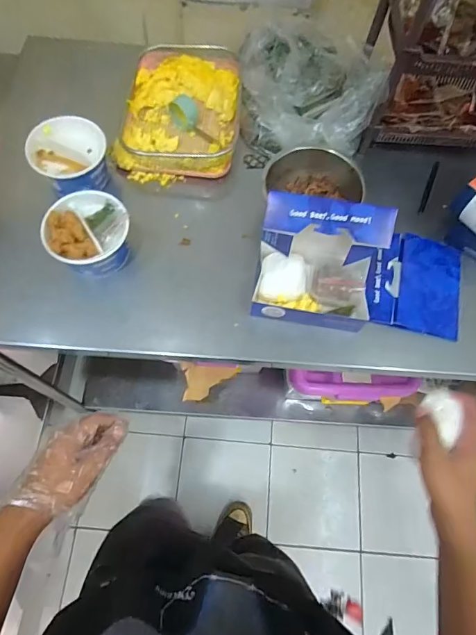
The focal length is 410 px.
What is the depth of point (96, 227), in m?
0.61
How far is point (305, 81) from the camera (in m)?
0.69
